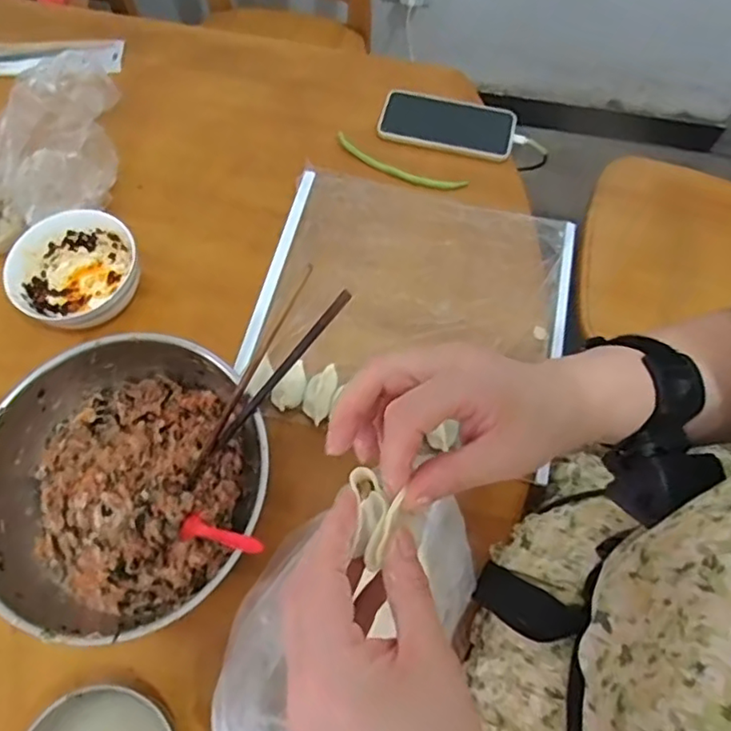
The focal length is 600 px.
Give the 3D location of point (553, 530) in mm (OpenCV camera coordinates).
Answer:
(144, 125, 473)

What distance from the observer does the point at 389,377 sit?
27.4cm

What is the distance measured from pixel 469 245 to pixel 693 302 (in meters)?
0.66

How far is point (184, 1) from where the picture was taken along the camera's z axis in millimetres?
1467

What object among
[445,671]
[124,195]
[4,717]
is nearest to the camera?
[445,671]

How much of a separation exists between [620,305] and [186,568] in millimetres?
836

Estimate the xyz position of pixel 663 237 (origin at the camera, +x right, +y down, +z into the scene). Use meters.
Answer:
(0.573, -0.249, 1.137)

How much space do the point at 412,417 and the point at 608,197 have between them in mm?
1031

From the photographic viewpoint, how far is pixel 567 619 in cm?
38.1

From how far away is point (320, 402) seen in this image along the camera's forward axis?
1.834 ft

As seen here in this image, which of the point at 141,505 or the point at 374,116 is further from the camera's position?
the point at 374,116

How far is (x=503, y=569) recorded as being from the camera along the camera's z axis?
1.584ft

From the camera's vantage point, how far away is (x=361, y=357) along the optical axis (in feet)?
1.97

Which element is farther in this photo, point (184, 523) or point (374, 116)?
point (374, 116)

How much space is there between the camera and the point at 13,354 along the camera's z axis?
23.93 inches

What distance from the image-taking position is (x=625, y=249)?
1.12 metres

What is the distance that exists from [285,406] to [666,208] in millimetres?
942

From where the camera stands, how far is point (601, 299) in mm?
1030

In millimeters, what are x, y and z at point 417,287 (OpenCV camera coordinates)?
(56, -84, 629)

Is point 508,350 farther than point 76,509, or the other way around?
point 508,350

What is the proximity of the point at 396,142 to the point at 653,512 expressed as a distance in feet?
1.77

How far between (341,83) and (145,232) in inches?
12.41

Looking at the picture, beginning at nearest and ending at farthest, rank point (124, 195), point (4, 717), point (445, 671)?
point (445, 671) < point (4, 717) < point (124, 195)
